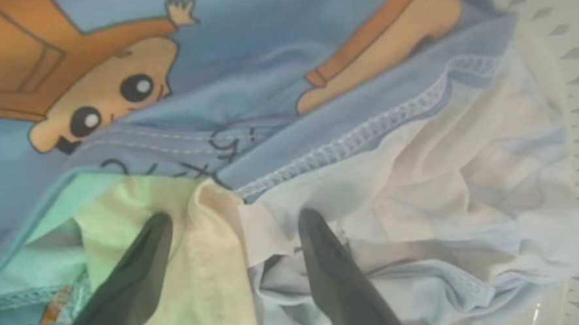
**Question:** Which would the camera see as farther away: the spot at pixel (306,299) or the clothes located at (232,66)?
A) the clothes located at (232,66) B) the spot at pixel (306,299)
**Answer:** B

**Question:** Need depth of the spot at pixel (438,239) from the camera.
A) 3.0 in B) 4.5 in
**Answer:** B

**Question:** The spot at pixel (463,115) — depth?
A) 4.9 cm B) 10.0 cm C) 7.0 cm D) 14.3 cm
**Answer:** B

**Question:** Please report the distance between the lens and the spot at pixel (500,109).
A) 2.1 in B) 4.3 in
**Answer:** B

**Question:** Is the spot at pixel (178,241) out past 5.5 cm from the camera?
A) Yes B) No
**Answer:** A

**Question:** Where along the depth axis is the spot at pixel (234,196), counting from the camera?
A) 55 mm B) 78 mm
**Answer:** B

